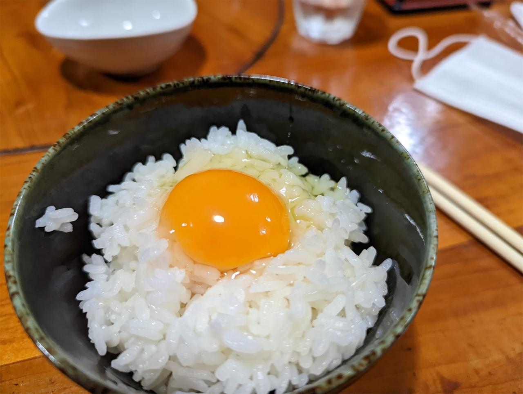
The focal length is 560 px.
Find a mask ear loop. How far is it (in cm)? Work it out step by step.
Pixel: (421, 48)
Edges: (390, 52), (477, 37)
Apparent size = sqrt((477 - 390)**2 + (52 - 37)**2) = 88 px
True size ~ 4.5 cm
Depth = focal length * true size / apparent size = 560 * 4.5 / 88 = 28.6 cm
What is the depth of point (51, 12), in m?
0.26
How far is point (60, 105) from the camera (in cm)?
24.7
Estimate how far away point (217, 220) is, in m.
0.17
